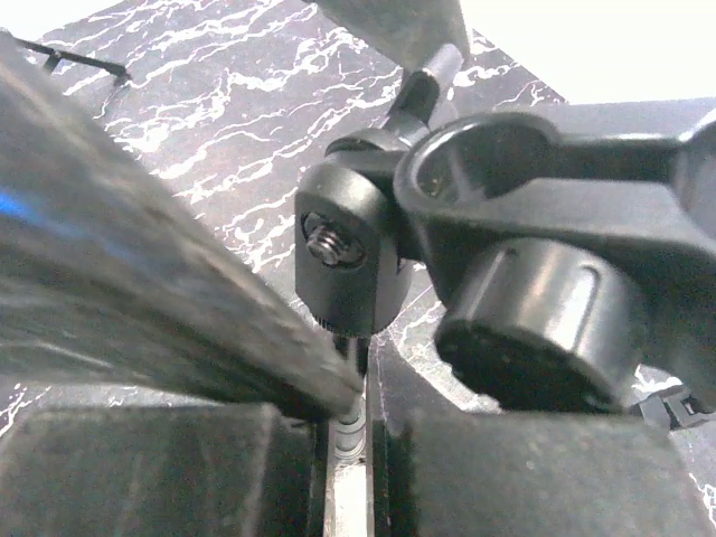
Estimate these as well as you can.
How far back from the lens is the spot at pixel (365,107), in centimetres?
49.8
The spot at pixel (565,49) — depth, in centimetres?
48.4
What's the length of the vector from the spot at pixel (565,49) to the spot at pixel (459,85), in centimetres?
11.9
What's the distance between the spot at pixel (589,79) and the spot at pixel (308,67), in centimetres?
32.1
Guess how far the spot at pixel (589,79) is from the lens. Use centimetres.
48.2
